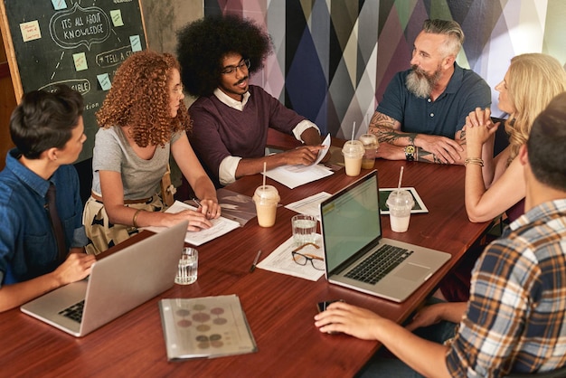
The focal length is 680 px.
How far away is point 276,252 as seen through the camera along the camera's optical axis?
210 cm

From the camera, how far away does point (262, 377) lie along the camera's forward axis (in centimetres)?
150

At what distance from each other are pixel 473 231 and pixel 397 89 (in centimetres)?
115

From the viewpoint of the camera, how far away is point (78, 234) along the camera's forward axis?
2322mm

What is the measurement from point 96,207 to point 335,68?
1966 mm

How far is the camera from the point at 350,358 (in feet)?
5.18

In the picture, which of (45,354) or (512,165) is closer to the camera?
(45,354)

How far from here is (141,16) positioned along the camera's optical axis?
3689 millimetres

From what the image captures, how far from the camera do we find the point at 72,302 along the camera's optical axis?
1.79 meters

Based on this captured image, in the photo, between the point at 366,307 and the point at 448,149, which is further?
the point at 448,149

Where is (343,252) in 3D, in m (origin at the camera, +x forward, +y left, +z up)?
(1.96, -0.17, -0.18)

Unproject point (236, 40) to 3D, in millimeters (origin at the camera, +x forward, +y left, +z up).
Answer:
(3215, 220, 702)

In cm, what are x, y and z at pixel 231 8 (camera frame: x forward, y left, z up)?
(439, 33, 116)

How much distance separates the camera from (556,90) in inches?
92.7

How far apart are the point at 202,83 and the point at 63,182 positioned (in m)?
1.10

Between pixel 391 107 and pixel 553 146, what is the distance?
1.92 meters

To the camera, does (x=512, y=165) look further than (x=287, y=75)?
No

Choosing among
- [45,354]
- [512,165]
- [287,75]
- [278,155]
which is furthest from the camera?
[287,75]

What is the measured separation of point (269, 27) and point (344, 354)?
9.99ft

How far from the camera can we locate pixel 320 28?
4098mm

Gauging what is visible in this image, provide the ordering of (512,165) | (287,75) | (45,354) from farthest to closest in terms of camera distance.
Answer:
(287,75) > (512,165) > (45,354)

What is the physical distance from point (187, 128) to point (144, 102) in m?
0.34

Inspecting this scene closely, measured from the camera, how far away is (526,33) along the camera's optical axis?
3.45 m
